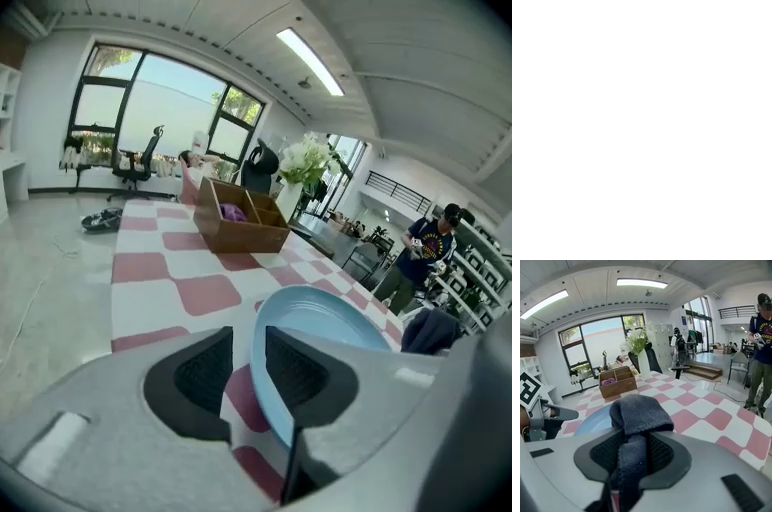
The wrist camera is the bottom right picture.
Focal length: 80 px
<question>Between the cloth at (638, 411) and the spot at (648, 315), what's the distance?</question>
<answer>401.1 cm</answer>
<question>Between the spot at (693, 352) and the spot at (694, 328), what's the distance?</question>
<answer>147.0 cm</answer>
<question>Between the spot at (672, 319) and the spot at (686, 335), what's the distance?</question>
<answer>113.2 cm</answer>
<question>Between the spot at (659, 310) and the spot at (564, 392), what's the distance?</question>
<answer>529.6 cm</answer>
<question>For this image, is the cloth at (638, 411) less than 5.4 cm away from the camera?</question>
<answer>no</answer>
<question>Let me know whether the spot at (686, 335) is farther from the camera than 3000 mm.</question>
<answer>yes</answer>
